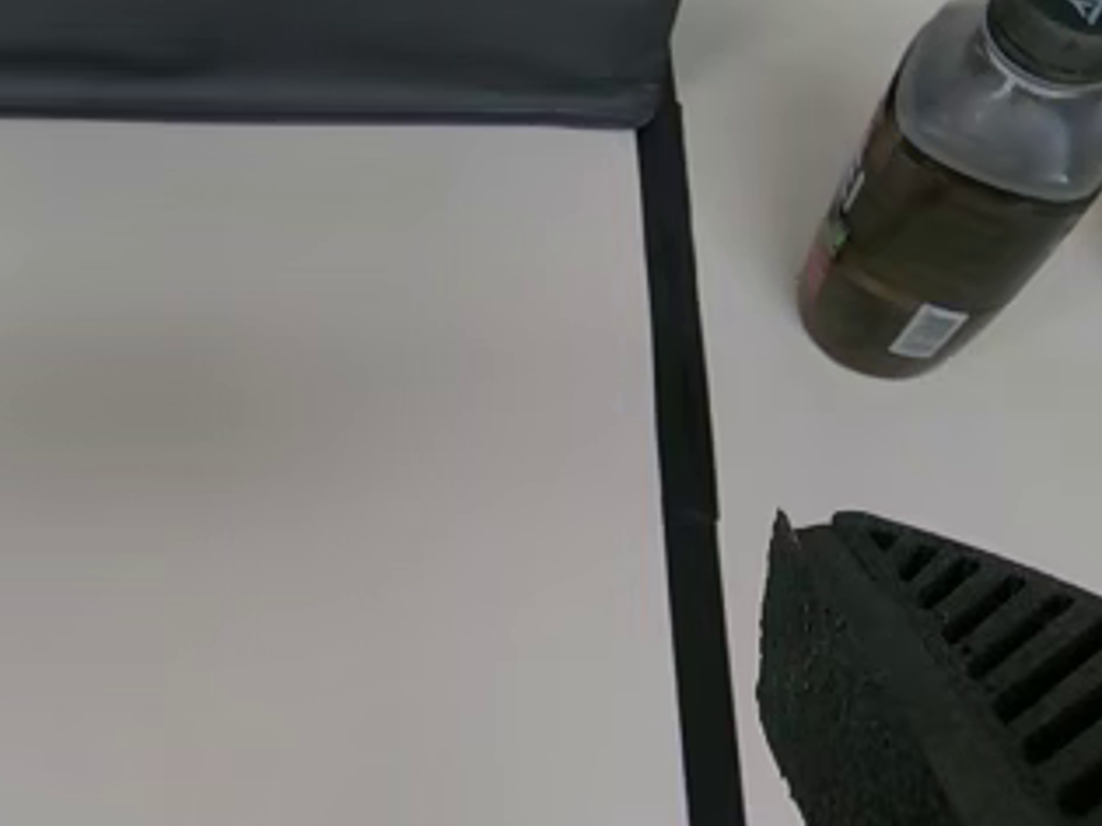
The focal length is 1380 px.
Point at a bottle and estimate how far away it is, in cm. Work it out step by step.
Location: (998, 134)
Edge pixels: (881, 102), (1088, 205)
Size in the image = sqrt((1088 - 881)^2 + (205 - 102)^2) = 231 px
True size: about 6.5 cm
Distance = focal length * true size / size in the image = 1380 * 6.5 / 231 = 38.8 cm
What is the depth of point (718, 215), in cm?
52.8
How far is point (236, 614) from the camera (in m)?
0.455
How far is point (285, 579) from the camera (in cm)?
46.1
